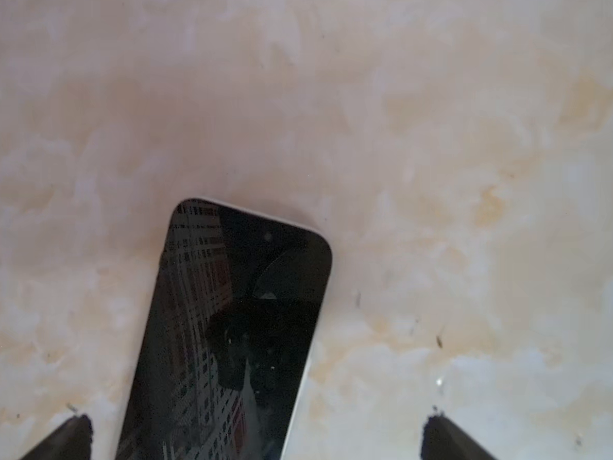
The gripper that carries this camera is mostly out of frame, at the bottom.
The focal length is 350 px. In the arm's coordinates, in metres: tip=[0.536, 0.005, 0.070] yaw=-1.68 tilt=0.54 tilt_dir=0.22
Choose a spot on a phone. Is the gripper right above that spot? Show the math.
Phone: pixel (243, 266)
Going straight down, the gripper lands at: (275, 377)
Error right in the picture: about -0.012 m
Error up in the picture: about 0.043 m
Picture right, in the arm's axes = (cos(yaw), sin(yaw)) = (cos(-1.68), sin(-1.68)) = (-0.109, -0.994)
Picture up, in the arm's axes = (-sin(yaw), cos(yaw)) = (0.994, -0.109)
Move = error right * picture right + error up * picture up = -0.012 * (-0.109, -0.994) + 0.043 * (0.994, -0.109) = (0.044, 0.007) m
Goal = tip + move = (0.536, 0.005) + (0.044, 0.007) = (0.580, 0.012) m
Distance to move = sqrt(0.044^2 + 0.007^2) = 0.045 m
Lined up (within 0.02 m)? 0.045 >= 0.02, so no
